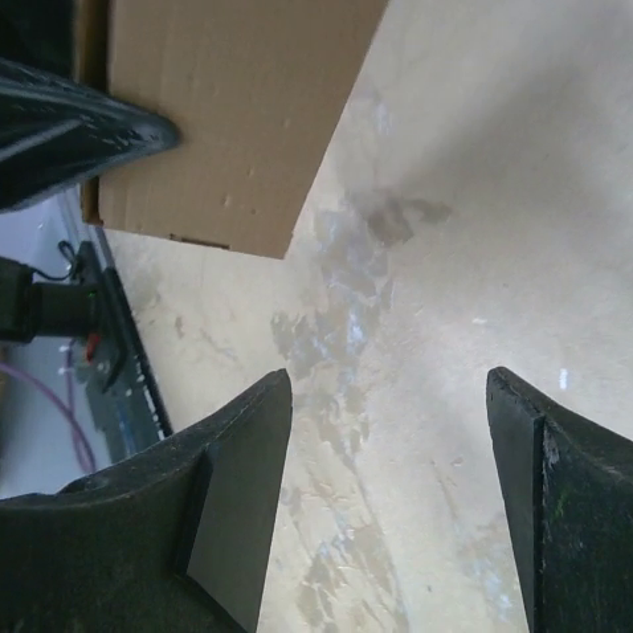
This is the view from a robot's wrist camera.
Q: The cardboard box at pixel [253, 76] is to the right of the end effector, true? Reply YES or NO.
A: NO
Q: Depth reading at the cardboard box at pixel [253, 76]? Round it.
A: 21 centimeters
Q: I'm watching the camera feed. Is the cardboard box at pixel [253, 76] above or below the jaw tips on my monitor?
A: above
